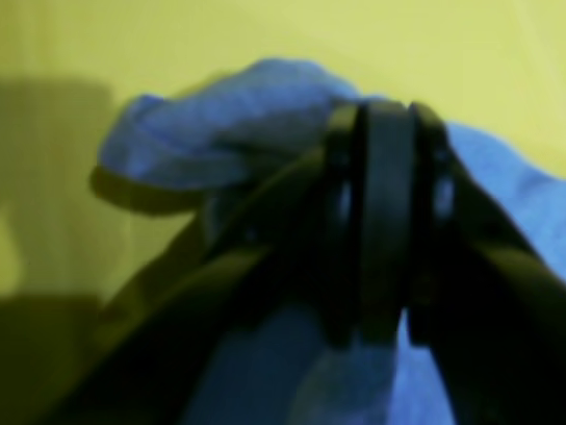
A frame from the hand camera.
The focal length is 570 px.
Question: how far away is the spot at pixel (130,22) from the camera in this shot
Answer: 22.2 centimetres

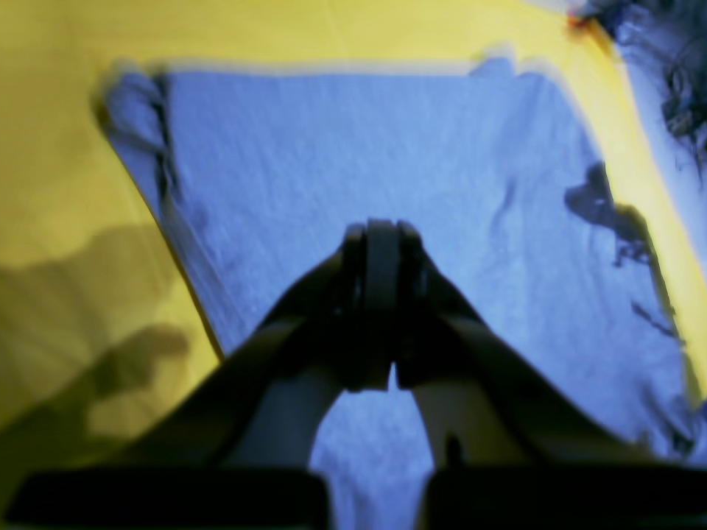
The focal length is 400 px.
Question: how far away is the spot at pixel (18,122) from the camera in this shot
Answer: 24.6 centimetres

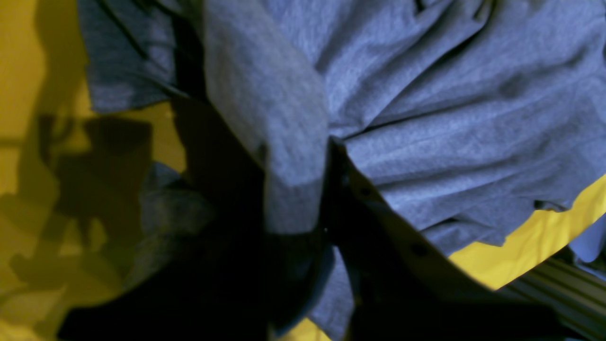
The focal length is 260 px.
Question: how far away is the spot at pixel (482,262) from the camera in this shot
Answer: 27.7 centimetres

